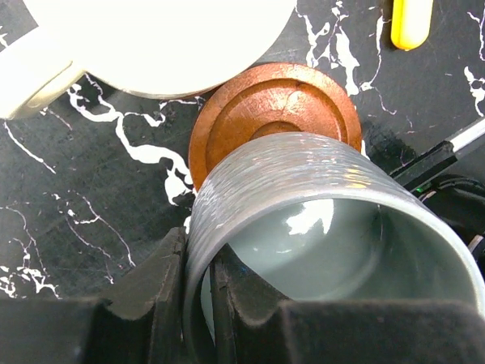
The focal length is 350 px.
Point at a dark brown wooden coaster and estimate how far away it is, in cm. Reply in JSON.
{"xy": [274, 109], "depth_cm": 20.8}
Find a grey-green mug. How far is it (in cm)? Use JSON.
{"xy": [319, 219], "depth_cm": 17.8}
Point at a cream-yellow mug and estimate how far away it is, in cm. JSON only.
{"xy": [165, 32], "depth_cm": 11.3}
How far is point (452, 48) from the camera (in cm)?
21.6
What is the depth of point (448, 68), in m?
0.220
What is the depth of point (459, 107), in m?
0.230
